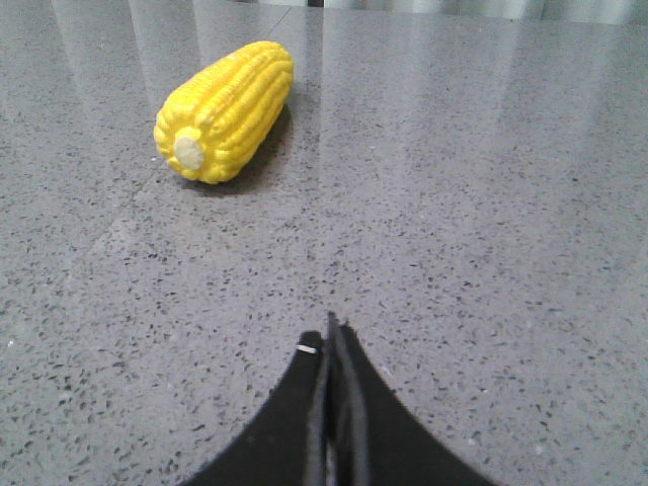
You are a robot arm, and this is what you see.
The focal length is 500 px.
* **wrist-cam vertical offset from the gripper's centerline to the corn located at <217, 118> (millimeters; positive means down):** -37
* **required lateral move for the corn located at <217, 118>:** left
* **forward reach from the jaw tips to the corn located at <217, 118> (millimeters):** 147
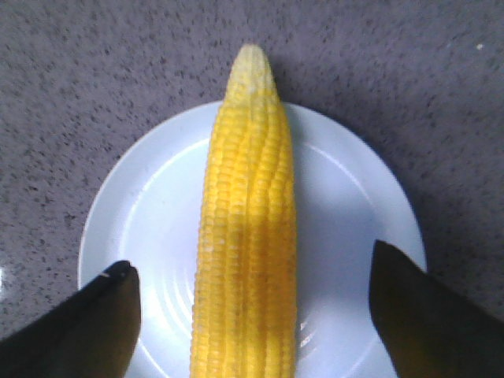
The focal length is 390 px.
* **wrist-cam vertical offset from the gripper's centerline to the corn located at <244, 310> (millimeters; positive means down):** 43
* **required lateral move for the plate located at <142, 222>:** left
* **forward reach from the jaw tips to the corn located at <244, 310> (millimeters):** 42
